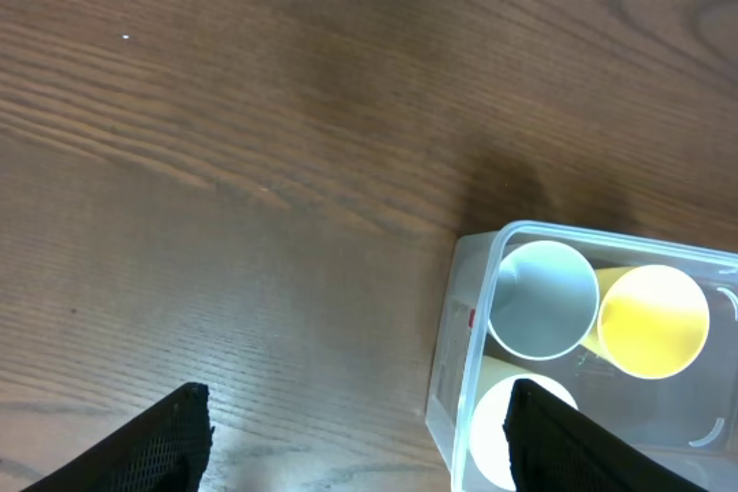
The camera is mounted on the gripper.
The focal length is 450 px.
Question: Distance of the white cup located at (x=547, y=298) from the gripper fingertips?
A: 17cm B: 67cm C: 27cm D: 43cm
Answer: C

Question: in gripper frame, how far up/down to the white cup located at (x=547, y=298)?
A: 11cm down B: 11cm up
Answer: A

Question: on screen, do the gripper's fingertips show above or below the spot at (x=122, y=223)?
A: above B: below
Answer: B

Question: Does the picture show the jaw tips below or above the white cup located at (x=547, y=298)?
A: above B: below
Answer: B

